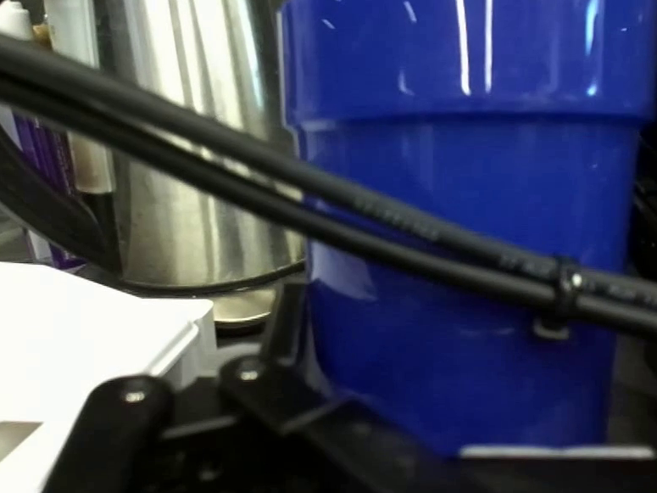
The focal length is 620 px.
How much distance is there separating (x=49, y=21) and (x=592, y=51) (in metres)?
0.29

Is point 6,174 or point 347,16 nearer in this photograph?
point 347,16

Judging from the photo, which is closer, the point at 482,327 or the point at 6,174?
the point at 482,327

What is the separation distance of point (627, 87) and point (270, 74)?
255 millimetres

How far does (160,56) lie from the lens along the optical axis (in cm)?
32.7

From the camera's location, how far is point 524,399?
123mm

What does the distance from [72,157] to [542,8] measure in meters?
0.29

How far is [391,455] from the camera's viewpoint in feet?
0.28

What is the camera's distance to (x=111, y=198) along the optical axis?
346 millimetres

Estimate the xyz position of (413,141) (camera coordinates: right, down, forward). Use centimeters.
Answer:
(1.6, -2.0, 11.6)

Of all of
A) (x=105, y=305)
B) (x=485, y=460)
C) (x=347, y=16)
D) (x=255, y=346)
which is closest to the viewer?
(x=485, y=460)

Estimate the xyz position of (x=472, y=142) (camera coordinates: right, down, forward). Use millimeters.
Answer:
(27, -19, 113)

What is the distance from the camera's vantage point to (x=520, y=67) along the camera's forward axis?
108 millimetres

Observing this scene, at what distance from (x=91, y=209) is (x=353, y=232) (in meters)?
0.28

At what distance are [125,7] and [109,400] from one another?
267mm

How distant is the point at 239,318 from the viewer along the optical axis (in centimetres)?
32.9

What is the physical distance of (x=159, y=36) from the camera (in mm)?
325

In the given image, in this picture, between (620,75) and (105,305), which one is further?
(105,305)

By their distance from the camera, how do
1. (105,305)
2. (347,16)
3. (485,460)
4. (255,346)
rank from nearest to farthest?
(485,460) → (347,16) → (105,305) → (255,346)

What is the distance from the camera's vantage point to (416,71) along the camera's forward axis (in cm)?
11.2

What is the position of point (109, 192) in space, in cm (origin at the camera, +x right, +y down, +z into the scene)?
(-11.8, -3.0, 34.5)

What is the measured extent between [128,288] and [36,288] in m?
0.12

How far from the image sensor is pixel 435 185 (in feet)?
0.38
